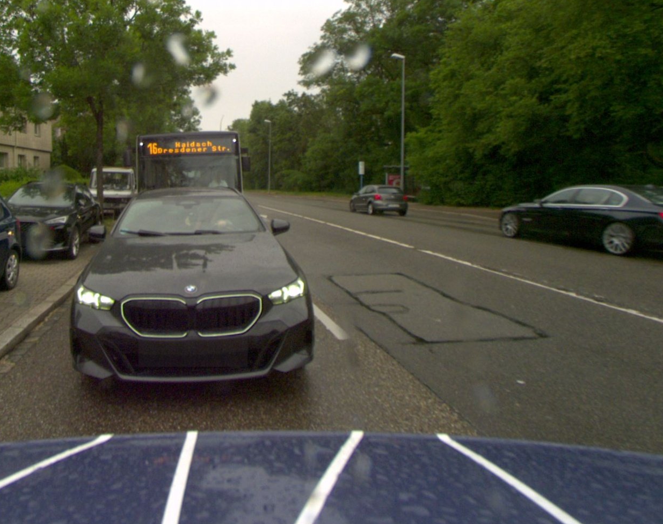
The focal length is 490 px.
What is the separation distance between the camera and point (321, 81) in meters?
49.1

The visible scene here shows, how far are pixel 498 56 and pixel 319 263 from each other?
62.1 ft

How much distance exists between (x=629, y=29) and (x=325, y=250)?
11.8 meters

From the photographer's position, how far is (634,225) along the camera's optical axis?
11500mm

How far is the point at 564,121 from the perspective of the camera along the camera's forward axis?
79.1 feet

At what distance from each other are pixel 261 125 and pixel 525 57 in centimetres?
5780

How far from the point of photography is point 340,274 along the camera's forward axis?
9168 mm

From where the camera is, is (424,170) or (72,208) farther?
(424,170)

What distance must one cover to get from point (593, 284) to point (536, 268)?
134 centimetres

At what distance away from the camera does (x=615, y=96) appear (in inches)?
740

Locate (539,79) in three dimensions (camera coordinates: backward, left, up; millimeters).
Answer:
(-24012, -8687, 8171)

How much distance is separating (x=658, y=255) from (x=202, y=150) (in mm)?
9076

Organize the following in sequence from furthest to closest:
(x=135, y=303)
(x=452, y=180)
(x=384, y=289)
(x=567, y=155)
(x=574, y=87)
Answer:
(x=452, y=180), (x=567, y=155), (x=574, y=87), (x=384, y=289), (x=135, y=303)

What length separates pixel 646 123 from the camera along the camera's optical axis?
67.1ft

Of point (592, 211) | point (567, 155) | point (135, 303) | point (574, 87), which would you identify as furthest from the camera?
point (567, 155)

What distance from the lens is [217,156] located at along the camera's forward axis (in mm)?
10986

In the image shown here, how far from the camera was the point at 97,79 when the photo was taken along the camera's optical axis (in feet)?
36.5

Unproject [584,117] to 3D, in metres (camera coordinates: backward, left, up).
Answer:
(-19.61, -8.35, 5.19)

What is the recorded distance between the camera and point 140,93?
41.6ft

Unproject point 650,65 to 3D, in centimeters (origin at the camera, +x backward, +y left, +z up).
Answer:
(-1730, -916, 606)

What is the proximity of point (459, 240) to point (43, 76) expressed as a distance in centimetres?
1215

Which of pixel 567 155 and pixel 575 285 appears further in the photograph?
pixel 567 155

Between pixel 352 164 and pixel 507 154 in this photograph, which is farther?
pixel 352 164
